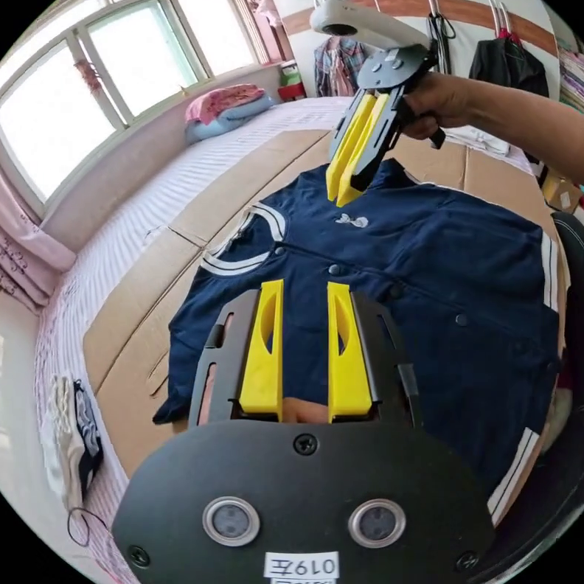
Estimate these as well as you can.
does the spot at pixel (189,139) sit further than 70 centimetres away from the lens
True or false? True
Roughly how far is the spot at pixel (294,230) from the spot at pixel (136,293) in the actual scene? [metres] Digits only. 0.609
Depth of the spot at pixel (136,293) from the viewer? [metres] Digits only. 0.638
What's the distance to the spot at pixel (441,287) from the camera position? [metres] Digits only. 0.327
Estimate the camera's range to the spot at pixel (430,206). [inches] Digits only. 17.0
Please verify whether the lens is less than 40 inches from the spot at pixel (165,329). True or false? True
